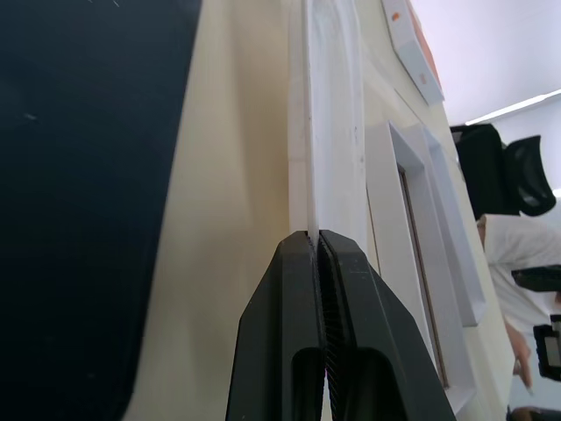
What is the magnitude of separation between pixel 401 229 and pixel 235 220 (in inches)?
5.91

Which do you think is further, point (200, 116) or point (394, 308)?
point (200, 116)

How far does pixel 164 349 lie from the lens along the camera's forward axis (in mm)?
81

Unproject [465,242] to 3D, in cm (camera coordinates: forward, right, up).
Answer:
(36.1, 19.1, -3.2)

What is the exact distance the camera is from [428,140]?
365 mm

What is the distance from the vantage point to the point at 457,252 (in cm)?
35.6

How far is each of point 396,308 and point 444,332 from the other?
9.92 inches

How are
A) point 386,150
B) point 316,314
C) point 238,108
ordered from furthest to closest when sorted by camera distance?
point 386,150 > point 238,108 > point 316,314

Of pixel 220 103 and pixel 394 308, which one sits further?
pixel 220 103

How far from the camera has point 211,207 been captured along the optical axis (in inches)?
4.26

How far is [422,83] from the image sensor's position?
51.8cm

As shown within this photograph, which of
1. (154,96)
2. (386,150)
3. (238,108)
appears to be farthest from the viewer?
(386,150)

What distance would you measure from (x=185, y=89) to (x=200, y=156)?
2.2 cm

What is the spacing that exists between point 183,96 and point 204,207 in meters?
0.04

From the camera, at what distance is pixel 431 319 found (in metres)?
0.28

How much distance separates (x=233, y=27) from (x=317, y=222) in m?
0.10

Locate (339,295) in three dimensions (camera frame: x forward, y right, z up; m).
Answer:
(0.068, 0.011, -0.016)

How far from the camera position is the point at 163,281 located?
8.7 cm

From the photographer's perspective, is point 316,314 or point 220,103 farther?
point 220,103

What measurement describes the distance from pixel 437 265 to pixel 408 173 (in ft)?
0.29

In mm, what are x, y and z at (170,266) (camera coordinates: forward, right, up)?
(90, -29, -14)

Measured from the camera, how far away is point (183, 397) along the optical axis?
8.1cm

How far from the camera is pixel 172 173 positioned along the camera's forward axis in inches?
3.89
